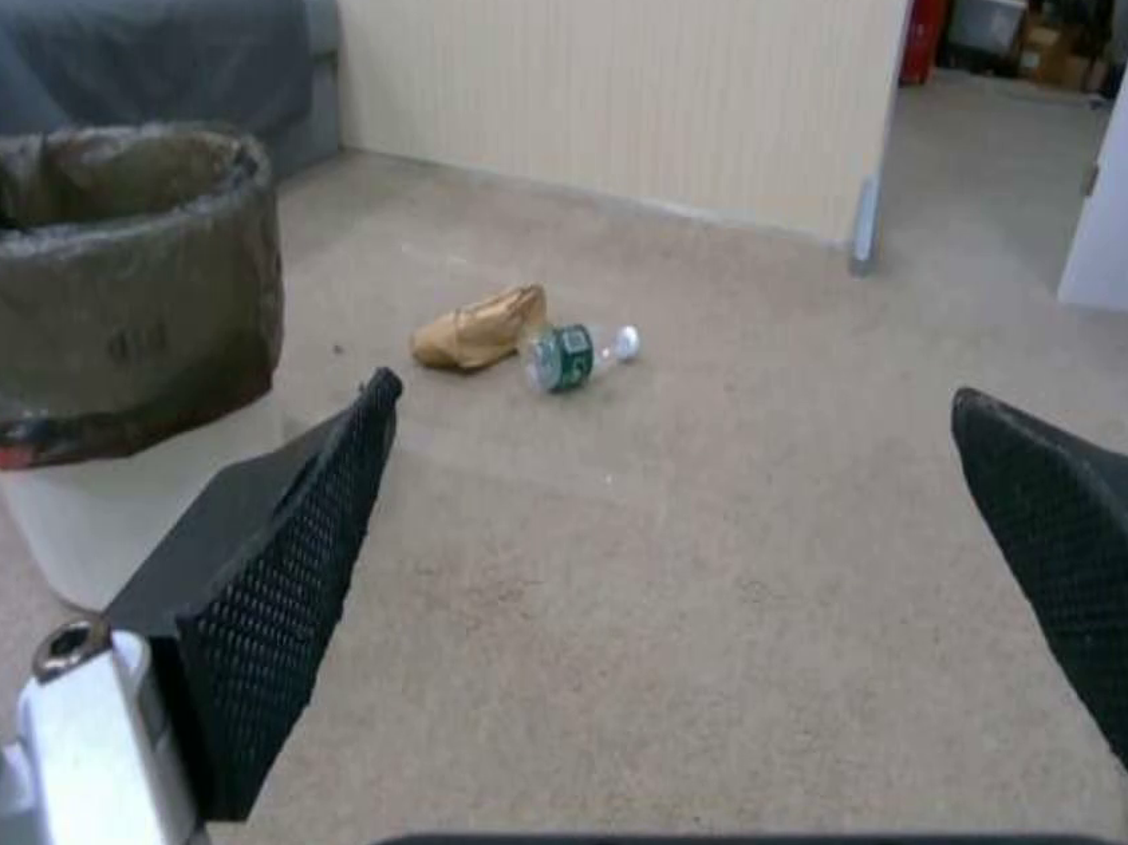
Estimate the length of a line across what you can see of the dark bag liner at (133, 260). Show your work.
Actual size ≈ 26.9 cm
Opposite edges: (133, 127), (133, 451)
Size in pixels = 451 − 127 = 324 px
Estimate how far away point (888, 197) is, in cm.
170.2
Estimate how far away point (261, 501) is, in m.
0.086
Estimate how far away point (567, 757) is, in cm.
49.0
